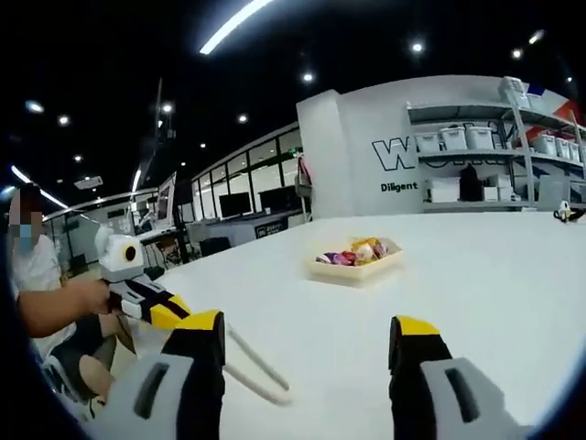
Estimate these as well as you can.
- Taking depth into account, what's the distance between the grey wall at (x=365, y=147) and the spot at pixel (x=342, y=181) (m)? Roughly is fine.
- approximately 0.65m
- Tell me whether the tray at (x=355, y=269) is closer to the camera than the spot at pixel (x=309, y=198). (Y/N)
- Y
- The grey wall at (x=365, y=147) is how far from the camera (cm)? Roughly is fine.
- approximately 257cm
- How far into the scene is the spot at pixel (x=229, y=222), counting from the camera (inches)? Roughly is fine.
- approximately 100in
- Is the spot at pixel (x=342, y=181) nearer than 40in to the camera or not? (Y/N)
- N
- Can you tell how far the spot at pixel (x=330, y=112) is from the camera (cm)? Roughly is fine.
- approximately 247cm
